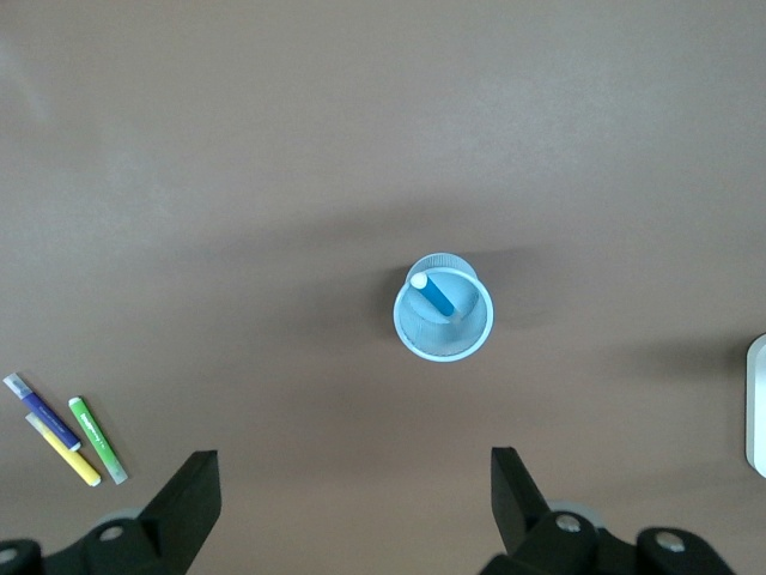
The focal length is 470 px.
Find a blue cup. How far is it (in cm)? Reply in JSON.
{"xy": [437, 336], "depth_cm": 48.3}
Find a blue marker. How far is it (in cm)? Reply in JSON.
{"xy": [421, 282], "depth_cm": 40.1}
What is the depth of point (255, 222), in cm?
52.8
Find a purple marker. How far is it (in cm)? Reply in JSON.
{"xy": [19, 388], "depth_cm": 61.9}
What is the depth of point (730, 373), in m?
0.49
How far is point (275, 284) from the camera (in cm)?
54.3
